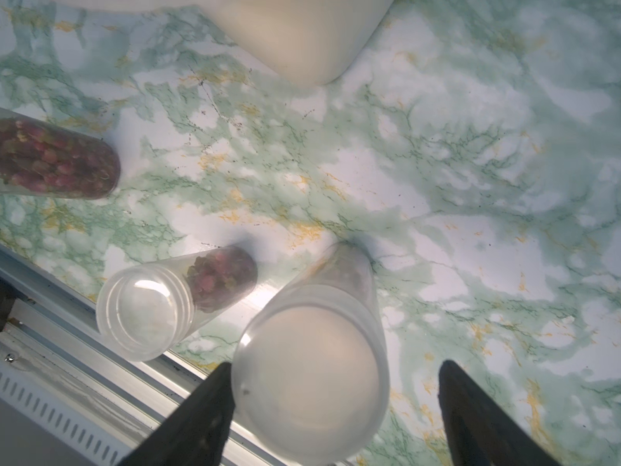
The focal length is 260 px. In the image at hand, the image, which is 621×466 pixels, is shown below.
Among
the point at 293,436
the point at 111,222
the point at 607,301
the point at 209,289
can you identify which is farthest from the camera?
the point at 111,222

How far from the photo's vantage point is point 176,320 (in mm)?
166

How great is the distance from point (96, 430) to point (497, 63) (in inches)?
21.49

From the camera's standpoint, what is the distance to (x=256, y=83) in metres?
0.268

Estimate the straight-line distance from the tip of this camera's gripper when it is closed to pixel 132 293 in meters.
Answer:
0.137

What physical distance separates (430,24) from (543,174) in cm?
17.4

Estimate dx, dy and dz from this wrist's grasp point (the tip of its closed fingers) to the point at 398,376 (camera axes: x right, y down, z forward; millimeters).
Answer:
(81, 84, 160)

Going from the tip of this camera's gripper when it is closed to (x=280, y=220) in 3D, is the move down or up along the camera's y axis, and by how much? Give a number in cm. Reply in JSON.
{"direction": "up", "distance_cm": 6.1}

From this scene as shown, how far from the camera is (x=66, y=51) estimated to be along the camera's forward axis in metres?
0.299

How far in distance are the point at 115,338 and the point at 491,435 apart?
0.195 meters

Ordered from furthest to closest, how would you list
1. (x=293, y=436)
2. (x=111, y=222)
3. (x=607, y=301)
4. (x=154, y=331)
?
(x=111, y=222) > (x=607, y=301) > (x=154, y=331) > (x=293, y=436)

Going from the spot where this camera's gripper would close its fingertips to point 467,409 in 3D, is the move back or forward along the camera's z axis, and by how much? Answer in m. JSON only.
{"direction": "back", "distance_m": 0.024}

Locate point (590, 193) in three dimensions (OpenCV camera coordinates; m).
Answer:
(0.266, -0.035, 0.225)

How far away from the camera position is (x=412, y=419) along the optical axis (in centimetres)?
25.6

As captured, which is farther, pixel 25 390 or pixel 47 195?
pixel 25 390

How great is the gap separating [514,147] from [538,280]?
0.399 ft

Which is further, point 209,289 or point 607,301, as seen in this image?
point 607,301

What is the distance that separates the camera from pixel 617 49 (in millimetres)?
217

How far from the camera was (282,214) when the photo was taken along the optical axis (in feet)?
0.883

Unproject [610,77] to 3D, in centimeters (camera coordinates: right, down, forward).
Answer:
(28.1, -13.7, 21.9)

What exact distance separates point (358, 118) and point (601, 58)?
0.232 meters

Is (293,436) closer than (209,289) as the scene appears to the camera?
Yes

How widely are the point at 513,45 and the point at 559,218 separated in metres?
0.161

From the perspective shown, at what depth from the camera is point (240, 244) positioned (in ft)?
0.910

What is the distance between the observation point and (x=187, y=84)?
0.916 feet

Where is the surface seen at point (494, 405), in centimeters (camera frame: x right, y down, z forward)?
(5.1, 4.5, 6.9)

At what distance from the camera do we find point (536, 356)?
0.775 feet
